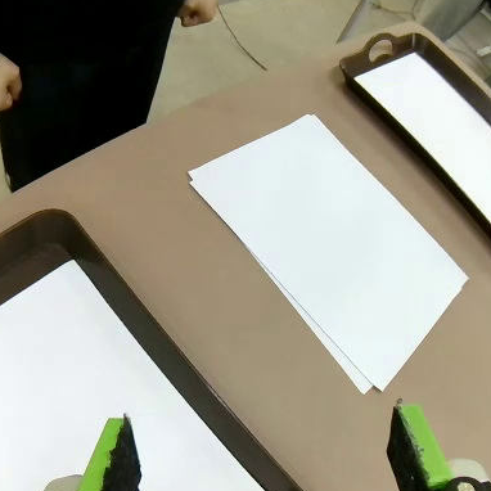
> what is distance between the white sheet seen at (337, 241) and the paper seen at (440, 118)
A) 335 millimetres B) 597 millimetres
A) 335 millimetres
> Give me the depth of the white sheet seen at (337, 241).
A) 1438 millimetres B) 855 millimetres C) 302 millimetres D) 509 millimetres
D) 509 millimetres
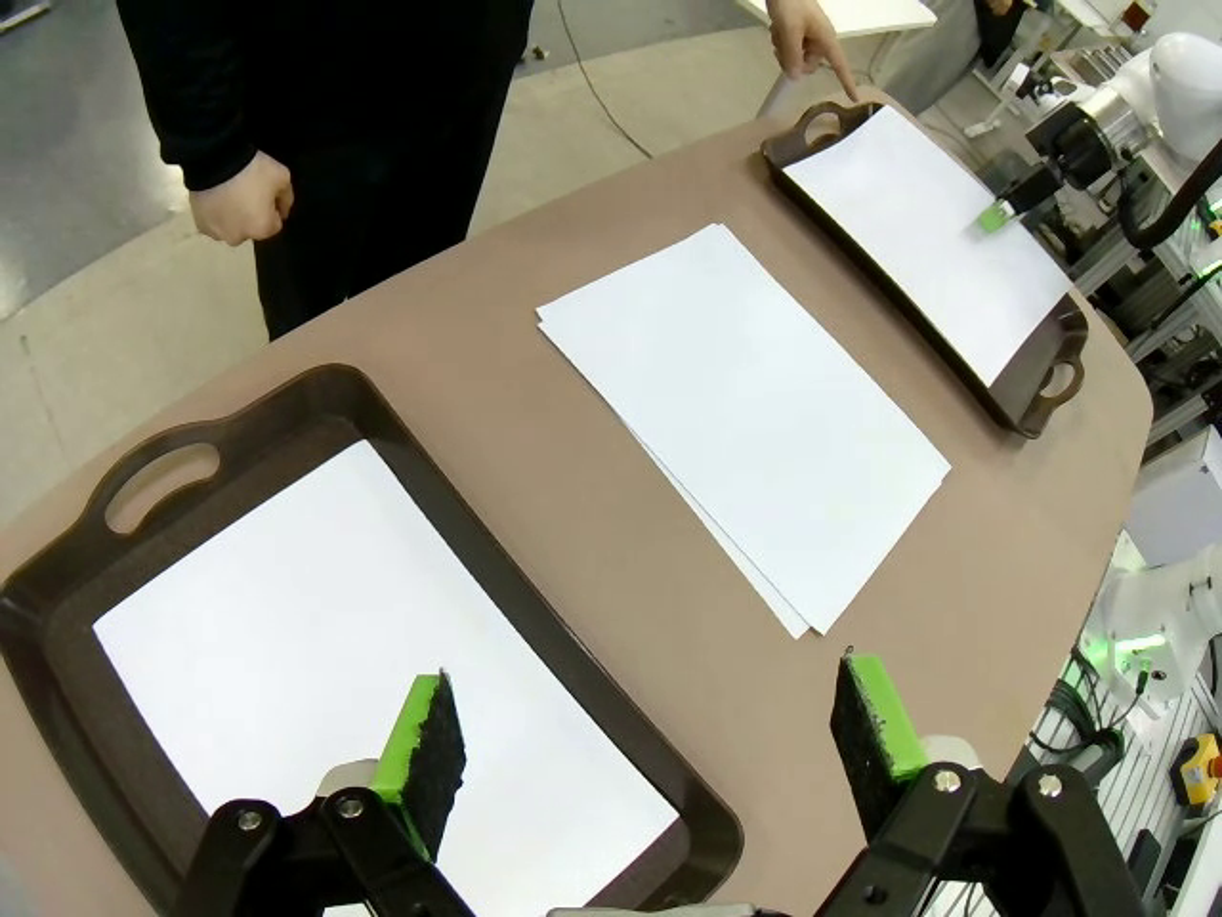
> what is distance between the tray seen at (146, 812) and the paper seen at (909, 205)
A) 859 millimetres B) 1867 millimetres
A) 859 millimetres
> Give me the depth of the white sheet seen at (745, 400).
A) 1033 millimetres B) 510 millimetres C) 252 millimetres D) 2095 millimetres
B) 510 millimetres
